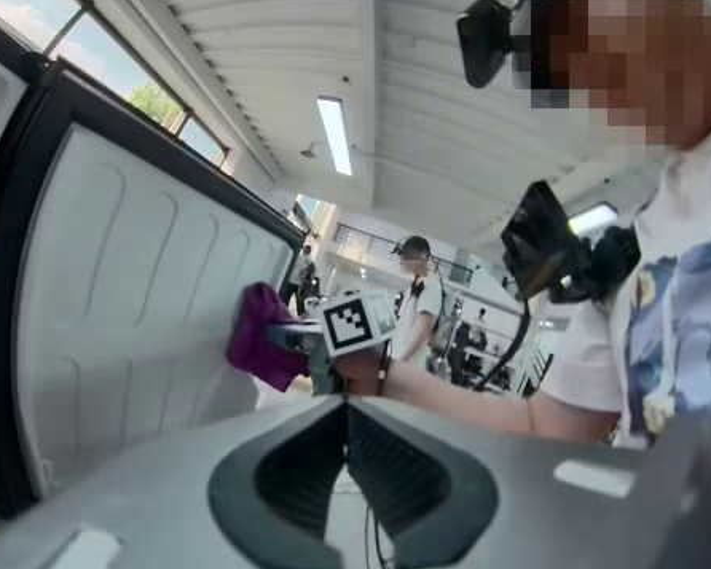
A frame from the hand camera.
farther from viewpoint the cloth at x=259, y=332 vs pixel x=222, y=91: Pixel x=222, y=91
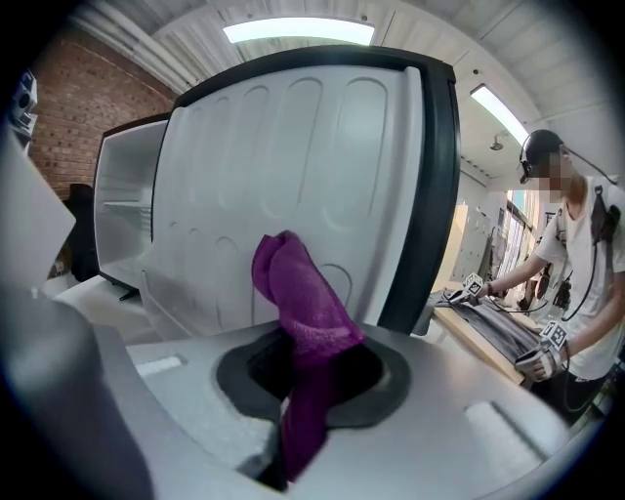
farther from viewpoint the cloth at x=299, y=303 vs the door at x=293, y=165: The door
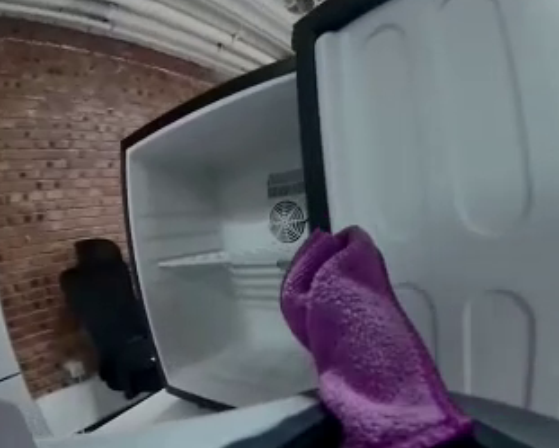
farther from viewpoint the cloth at x=362, y=342 vs pixel x=274, y=22: Pixel x=274, y=22
